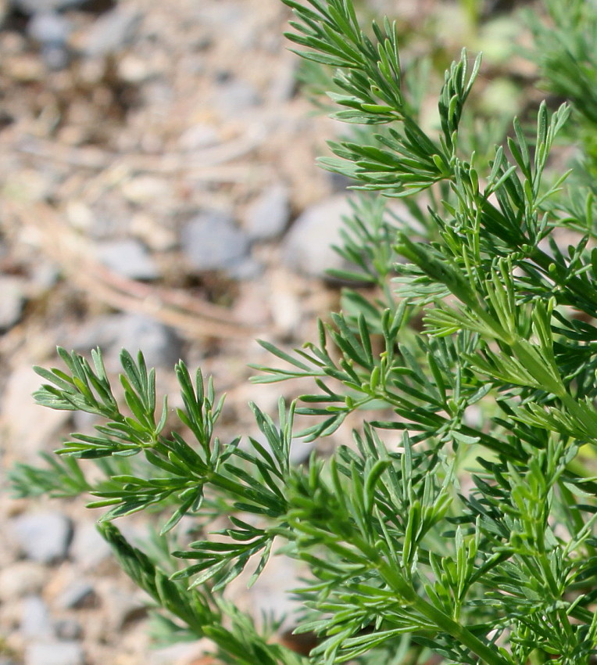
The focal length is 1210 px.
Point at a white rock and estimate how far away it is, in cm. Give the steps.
Pixel: (316, 238)
Opposite edges: (299, 272), (337, 195)
Span in the image = sqrt((337 - 299)**2 + (272 - 195)**2) = 86 px
Actual span ~ 2.4 cm
Depth = focal length * actual span / span in the image = 1210 * 2.4 / 86 = 33.8 cm
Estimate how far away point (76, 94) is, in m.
0.41
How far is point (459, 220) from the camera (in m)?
0.19
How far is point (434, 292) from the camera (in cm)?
19.5
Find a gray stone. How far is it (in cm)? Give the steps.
Pixel: (130, 339)
Opposite edges: (78, 332), (180, 346)
Span in the image = sqrt((180 - 78)**2 + (346 - 332)**2) = 103 px
Actual span ~ 2.8 cm
Depth = focal length * actual span / span in the image = 1210 * 2.8 / 103 = 32.9 cm
